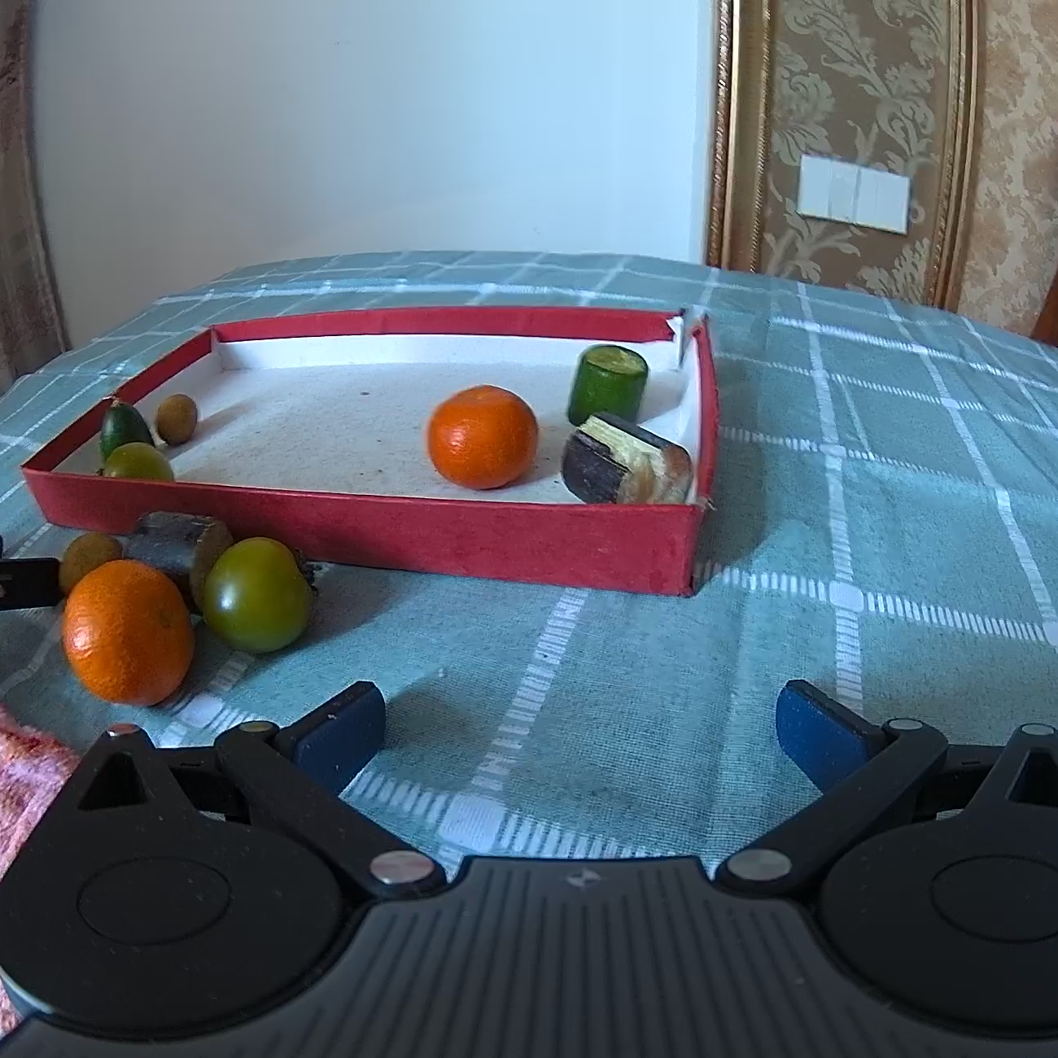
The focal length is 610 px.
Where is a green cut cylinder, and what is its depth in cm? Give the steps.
Position in the image: (612, 373)
Opposite edges: (573, 380), (641, 397)
Apparent size = √((641 - 573)² + (397 - 380)²) = 70 px
Physical size ≈ 3.2 cm
Distance = focal length × physical size / apparent size = 610 × 3.2 / 70 = 27.9 cm
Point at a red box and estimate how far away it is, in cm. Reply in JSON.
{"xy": [277, 387], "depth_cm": 32.3}
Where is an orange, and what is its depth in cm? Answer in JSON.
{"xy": [128, 637], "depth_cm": 13.0}
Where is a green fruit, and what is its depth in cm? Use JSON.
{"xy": [255, 592], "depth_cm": 15.6}
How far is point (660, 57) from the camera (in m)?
0.660
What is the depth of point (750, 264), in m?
0.766
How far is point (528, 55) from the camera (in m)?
0.658
